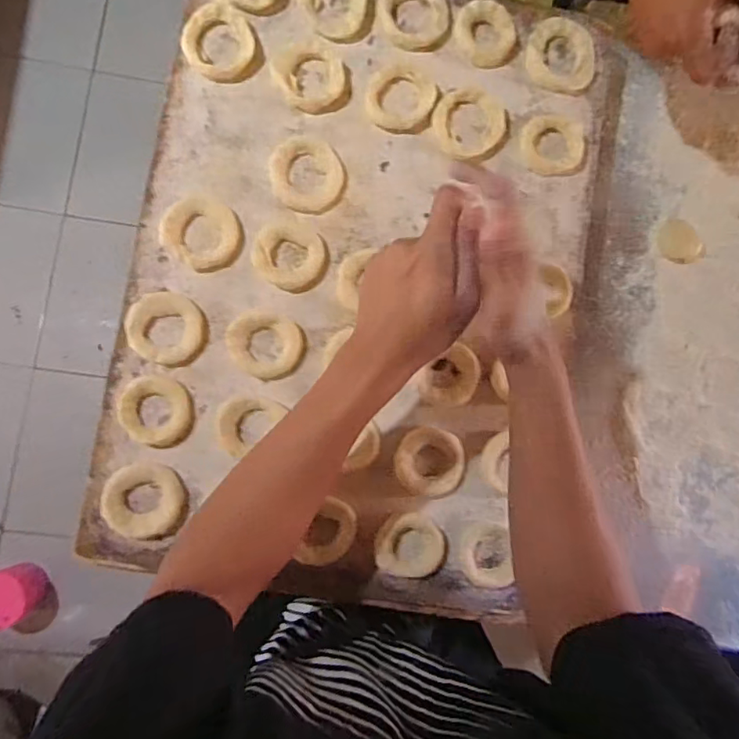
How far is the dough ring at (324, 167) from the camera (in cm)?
52.5
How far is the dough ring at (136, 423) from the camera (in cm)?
49.0
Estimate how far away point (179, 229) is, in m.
0.497
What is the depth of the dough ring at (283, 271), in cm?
51.7
